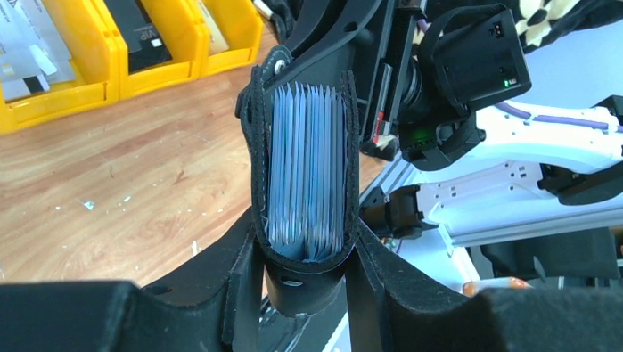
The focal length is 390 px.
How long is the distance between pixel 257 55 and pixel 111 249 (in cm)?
39.9

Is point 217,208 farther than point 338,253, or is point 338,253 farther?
point 217,208

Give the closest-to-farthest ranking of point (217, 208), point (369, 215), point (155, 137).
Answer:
point (155, 137) < point (217, 208) < point (369, 215)

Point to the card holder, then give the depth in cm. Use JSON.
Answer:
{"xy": [258, 155], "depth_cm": 11.5}

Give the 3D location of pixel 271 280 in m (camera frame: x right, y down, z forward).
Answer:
(-0.009, 0.022, 0.083)

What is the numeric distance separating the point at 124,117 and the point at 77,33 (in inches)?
4.03

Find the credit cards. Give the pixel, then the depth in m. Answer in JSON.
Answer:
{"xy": [307, 168], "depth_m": 0.112}

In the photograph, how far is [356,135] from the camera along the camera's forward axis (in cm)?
11.5

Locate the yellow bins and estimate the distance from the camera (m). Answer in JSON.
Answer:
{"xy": [104, 94], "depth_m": 0.413}

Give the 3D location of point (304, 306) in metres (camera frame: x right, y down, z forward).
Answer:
(-0.002, 0.038, 0.114)

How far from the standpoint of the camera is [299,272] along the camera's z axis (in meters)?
0.100

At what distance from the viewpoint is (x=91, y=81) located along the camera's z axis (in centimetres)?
43.0

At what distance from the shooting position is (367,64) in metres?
0.228

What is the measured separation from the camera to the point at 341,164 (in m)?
0.112

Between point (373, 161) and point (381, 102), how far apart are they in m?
0.622

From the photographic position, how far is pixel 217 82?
584mm

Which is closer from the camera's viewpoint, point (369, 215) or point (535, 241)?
point (369, 215)

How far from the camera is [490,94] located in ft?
0.934

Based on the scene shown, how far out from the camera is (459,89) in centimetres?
28.6

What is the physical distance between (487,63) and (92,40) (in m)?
0.382

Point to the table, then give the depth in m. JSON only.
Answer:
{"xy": [104, 192], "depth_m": 0.424}
